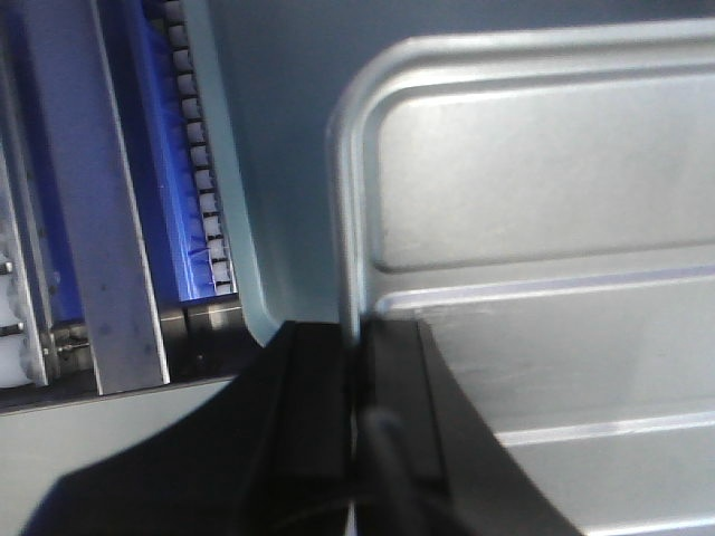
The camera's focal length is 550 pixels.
How far back from the lens is pixel x=440, y=147? Measure in millimetres. 112 mm.
how far away is pixel x=397, y=375 from the camera in this shot
Measure in millimetres. 91 mm.
Is pixel x=178, y=317 nearer to the camera than pixel x=552, y=60, or the other way round? Pixel x=552, y=60.
